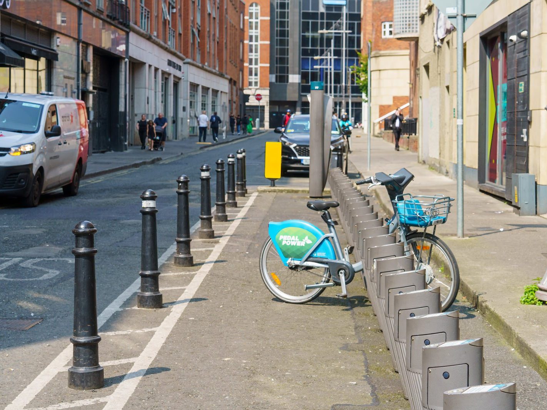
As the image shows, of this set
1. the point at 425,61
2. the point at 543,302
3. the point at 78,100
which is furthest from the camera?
the point at 425,61

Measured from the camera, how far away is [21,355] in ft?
18.5

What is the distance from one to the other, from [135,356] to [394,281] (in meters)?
1.91

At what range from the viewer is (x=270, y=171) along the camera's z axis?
18281 mm

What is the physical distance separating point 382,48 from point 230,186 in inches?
1961

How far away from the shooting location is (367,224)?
285 inches

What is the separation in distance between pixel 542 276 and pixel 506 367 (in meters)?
2.71

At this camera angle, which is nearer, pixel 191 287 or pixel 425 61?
pixel 191 287

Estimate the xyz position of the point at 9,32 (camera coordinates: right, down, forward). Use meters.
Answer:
(-7.93, -5.19, 24.36)

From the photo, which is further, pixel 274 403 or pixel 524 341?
pixel 524 341

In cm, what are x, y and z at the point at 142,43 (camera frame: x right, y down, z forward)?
(-673, -825, 4150)

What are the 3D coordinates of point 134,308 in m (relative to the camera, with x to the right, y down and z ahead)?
(-1.22, 0.90, 7.09)

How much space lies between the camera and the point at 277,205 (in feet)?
50.7

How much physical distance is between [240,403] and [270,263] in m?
2.89

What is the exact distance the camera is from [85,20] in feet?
103

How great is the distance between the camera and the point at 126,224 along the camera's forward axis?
1230cm

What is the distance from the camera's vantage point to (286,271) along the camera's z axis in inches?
302

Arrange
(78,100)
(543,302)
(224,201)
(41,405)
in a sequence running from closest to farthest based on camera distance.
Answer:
1. (41,405)
2. (543,302)
3. (224,201)
4. (78,100)

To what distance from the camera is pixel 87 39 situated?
31.8 m

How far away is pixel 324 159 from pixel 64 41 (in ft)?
51.1

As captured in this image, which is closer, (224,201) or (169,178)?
(224,201)

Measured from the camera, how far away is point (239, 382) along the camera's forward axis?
513 centimetres

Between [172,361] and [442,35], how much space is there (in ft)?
60.6
